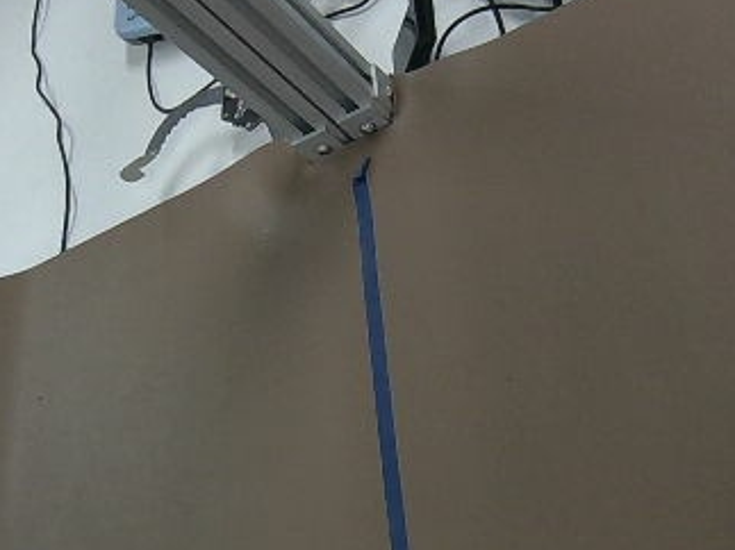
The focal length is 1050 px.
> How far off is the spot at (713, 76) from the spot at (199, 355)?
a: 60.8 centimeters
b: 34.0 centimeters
b
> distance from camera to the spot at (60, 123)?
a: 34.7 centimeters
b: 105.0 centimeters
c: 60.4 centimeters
b
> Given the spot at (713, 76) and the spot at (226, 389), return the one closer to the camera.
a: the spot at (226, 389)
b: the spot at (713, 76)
b
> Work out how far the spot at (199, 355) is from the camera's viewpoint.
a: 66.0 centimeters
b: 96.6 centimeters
a
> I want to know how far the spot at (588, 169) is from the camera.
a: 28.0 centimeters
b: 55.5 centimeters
b
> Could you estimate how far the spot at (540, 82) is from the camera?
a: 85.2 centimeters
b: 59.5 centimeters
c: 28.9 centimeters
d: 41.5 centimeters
b
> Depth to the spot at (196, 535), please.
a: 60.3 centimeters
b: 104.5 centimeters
a
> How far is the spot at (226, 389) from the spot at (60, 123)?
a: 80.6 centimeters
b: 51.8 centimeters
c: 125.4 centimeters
b
